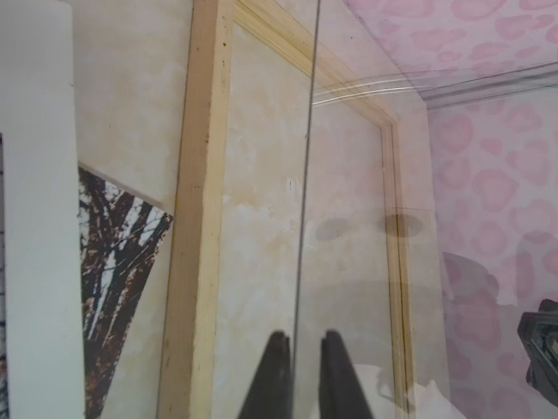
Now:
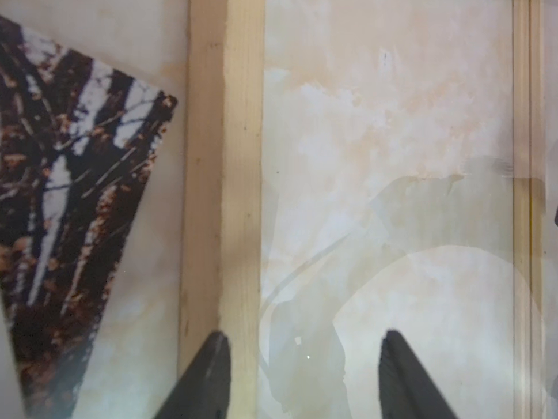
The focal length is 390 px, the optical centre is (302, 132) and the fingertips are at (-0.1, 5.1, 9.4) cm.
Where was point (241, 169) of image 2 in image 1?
[209, 259]
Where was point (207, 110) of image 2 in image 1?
[190, 224]
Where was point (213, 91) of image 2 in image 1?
[195, 213]
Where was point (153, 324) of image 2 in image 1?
[146, 359]
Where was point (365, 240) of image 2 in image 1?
[276, 312]
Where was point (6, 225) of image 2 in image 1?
[84, 290]
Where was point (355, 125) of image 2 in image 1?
[270, 230]
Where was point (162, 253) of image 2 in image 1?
[155, 313]
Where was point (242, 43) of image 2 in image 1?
[212, 186]
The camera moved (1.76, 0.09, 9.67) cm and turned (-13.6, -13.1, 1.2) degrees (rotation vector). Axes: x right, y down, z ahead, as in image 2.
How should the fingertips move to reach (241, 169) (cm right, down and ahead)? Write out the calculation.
Match in image 1: (209, 259)
Lens distortion: small
With the camera's turn undone = (209, 259) rotated by (13.6, 13.1, -1.2) degrees = (304, 161)
Disparity in x = 304 − 241 = 63 px
Pixels from centre = 304 − 302 = 2 px
Depth = (focal length × move right − pixels from centre × move ahead) ÷ disparity = (390 × 1.76 − 2 × 9.67) ÷ 63 = (686.4 − 19.34) ÷ 63 = 667.06 ÷ 63 = 10.6 cm
Right of the camera = (x − centre x) × depth ÷ focal length = (241 − 302) × 10.6 ÷ 390 = -1.7 cm
Down from the camera = (y − centre y) × depth ÷ focal length = (169 − 132) × 10.6 ÷ 390 = 1.0 cm
Offset = (right, down, depth) − fingertips = (-1.7, 1.0, 10.6) − (-0.1, 5.1, 9.4) = (-1.6, -4.1, 1.2) cm
Would the fingertips close on that exact spot? no
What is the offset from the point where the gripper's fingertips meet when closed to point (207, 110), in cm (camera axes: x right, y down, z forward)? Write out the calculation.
Match in image 1: (190, 224)
Lens distortion: small
With the camera's turn undone = (190, 224) rotated by (13.6, 13.1, -1.2) degrees = (285, 129)
Disparity in x = 285 − 207 = 78 px
Pixels from centre = 285 − 302 = -17 px
Depth = (focal length × move right − pixels from centre × move ahead) ÷ disparity = (390 × 1.76 − (-17) × 9.67) ÷ 78 = (686.4 − (-164.39)) ÷ 78 = 850.79 ÷ 78 = 10.9 cm
Right of the camera = (x − centre x) × depth ÷ focal length = (207 − 302) × 10.9 ÷ 390 = -2.7 cm
Down from the camera = (y − centre y) × depth ÷ focal length = (110 − 132) × 10.9 ÷ 390 = -0.6 cm
Offset = (right, down, depth) − fingertips = (-2.7, -0.6, 10.9) − (-0.1, 5.1, 9.4) = (-2.6, -5.7, 1.5) cm
Would the fingertips close on that exact spot? no
